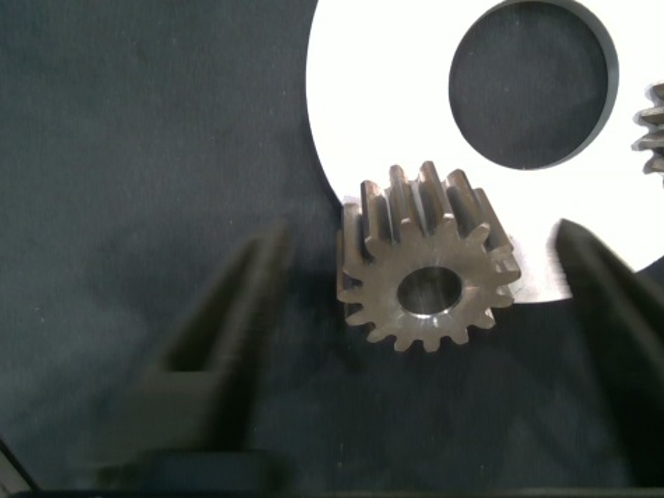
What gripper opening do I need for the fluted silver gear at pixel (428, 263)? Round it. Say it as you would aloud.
four centimetres
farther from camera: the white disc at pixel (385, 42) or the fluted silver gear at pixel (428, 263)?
the white disc
